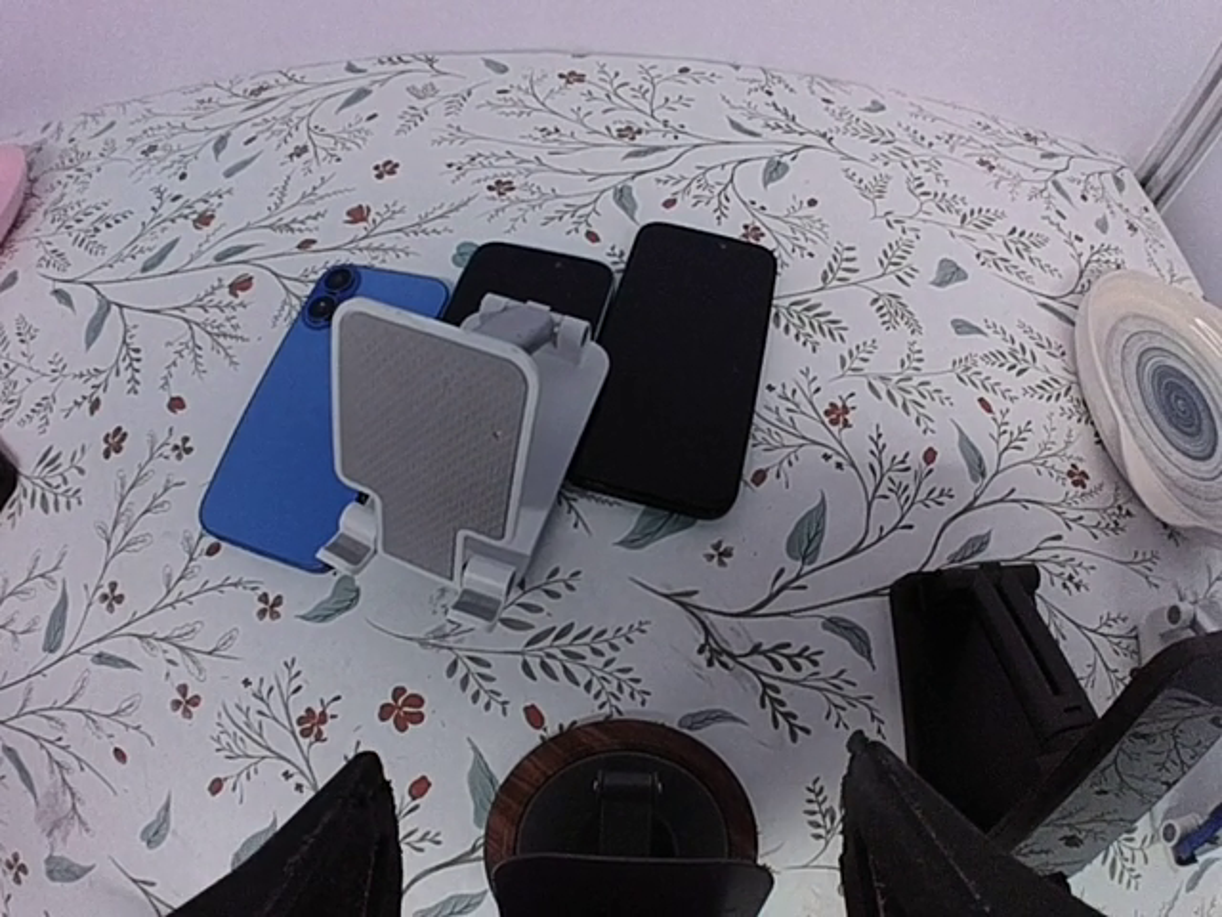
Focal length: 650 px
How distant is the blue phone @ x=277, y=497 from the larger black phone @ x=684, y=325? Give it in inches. 7.4in
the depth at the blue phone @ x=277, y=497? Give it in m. 0.241m
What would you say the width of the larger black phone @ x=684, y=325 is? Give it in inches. 2.5in
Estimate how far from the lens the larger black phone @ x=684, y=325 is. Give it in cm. 28.5cm
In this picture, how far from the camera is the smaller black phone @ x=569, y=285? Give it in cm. 28.9cm
